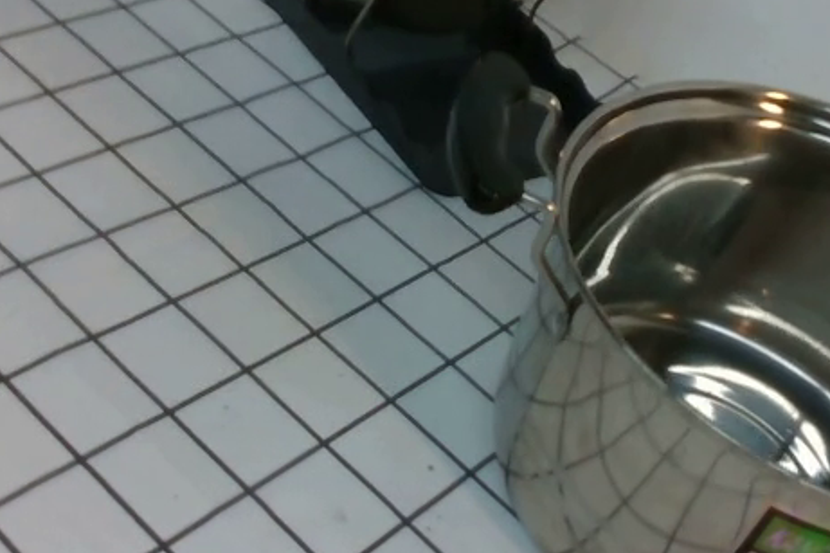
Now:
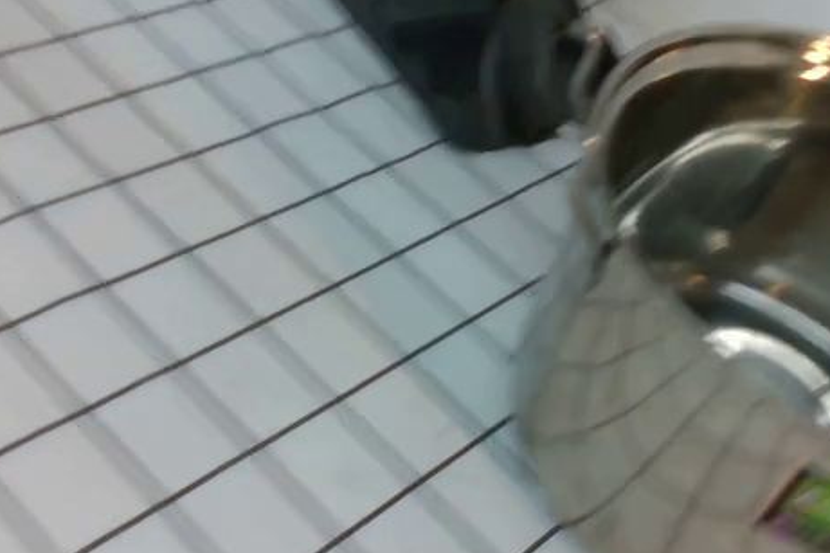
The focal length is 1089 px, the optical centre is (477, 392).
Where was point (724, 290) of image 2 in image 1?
[694, 327]
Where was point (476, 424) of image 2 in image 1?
[459, 464]
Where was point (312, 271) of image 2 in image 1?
[296, 317]
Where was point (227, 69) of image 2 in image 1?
[209, 120]
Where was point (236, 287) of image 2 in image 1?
[222, 336]
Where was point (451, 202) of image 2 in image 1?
[428, 247]
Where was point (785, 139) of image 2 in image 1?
[748, 179]
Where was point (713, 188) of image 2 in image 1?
[683, 229]
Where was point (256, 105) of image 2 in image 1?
[240, 155]
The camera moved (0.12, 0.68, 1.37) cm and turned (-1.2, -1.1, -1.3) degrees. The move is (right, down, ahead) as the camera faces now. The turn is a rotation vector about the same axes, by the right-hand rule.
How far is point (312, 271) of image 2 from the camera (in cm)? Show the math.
Same point in image 1: (296, 317)
Lens distortion: small
With the camera's turn undone = (296, 317) rotated by (1.2, 1.1, 1.3) degrees = (319, 290)
Disparity in y = 290 - 271 = 19 px
Pixels from centre = 290 - 392 = -102 px
Depth = (focal length × move down - pixels from centre × move ahead) / disparity = (1089 × 0.68 - (-102) × 1.37) / 19 = (740.52 - (-139.74)) / 19 = 880.26 / 19 = 46.3 cm
